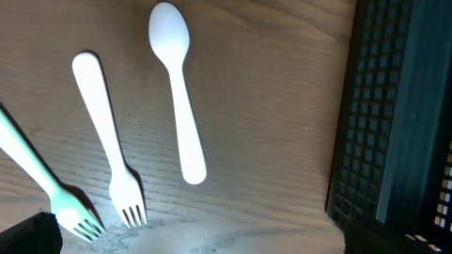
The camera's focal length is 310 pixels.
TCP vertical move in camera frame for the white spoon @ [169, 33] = Up.
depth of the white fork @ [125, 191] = 27.2cm.
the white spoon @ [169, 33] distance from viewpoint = 26.0cm.
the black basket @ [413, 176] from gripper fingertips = 29.9cm.
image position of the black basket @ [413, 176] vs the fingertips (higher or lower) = Higher.
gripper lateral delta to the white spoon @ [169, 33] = 2.4cm left.
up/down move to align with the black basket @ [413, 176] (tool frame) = 10.9cm down.
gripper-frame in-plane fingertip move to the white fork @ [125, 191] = 6.4cm left, then 10.3cm down.
